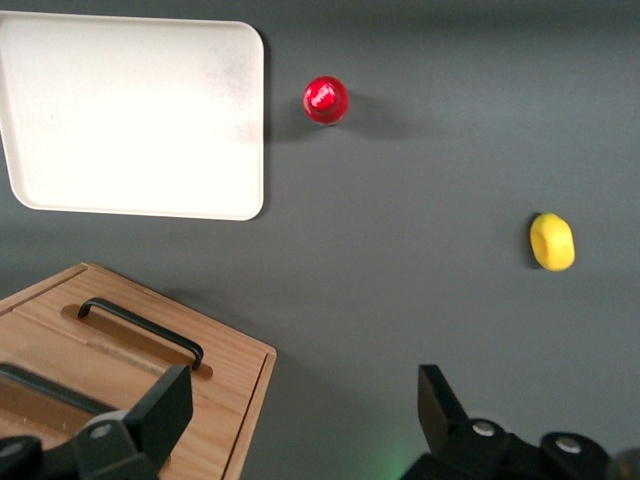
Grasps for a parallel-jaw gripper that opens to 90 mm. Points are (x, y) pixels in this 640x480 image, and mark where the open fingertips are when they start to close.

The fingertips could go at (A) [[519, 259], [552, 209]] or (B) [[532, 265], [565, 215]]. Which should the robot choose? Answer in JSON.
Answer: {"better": "B", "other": "slips"}

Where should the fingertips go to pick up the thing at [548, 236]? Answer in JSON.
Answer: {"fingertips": [[522, 242], [576, 241]]}

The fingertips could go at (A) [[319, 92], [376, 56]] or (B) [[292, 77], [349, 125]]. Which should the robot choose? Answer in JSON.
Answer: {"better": "B", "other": "finger_hits_object"}

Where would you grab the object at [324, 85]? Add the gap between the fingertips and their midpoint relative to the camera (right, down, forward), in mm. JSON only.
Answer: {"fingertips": [[284, 84], [361, 111]], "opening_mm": 81, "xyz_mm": [-1, -142, 383]}

